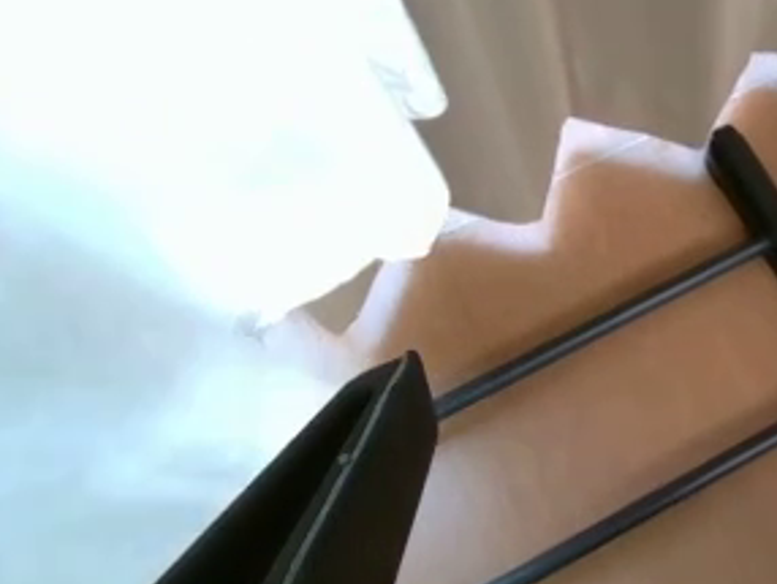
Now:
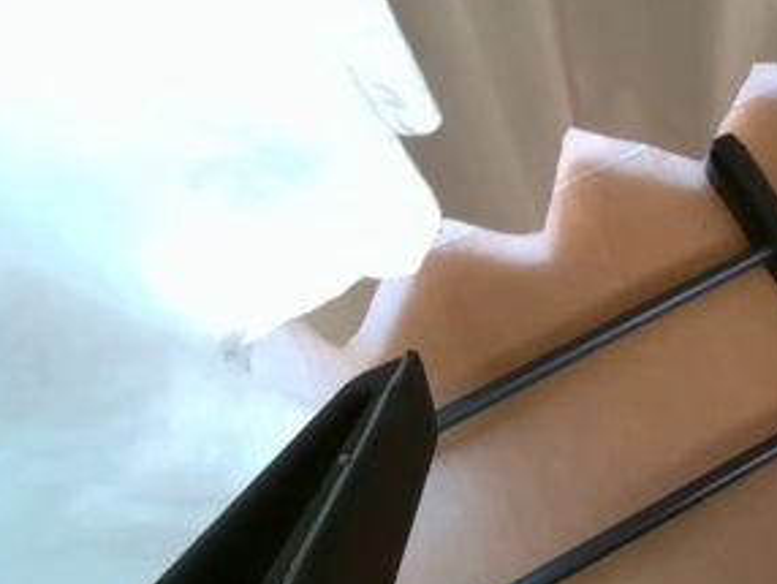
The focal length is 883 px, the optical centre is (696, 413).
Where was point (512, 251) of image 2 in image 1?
[511, 240]
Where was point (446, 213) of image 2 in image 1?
[453, 198]
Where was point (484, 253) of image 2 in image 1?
[484, 243]
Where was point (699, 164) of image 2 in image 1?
[698, 154]
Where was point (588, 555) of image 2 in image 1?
[586, 544]
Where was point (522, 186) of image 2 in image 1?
[522, 175]
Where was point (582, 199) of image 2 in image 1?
[582, 189]
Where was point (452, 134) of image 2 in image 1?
[456, 120]
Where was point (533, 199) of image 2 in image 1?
[533, 189]
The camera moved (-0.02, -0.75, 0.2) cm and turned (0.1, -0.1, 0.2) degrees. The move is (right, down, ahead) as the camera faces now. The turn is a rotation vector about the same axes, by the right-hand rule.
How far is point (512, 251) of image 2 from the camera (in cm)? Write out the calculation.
Match in image 1: (511, 240)
Lens distortion: small
Corrected for the turn = (511, 240) rotated by (-0.1, 0.1, -0.2) degrees = (512, 242)
Shift in y = 242 − 251 = -9 px, too small to triangulate
Depth ≈ 81.9 cm
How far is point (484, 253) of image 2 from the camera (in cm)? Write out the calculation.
Match in image 1: (484, 243)
Lens distortion: small
Corrected for the turn = (484, 243) rotated by (-0.1, 0.1, -0.2) degrees = (485, 245)
Shift in y = 245 − 253 = -8 px, too small to triangulate
Depth ≈ 81.7 cm
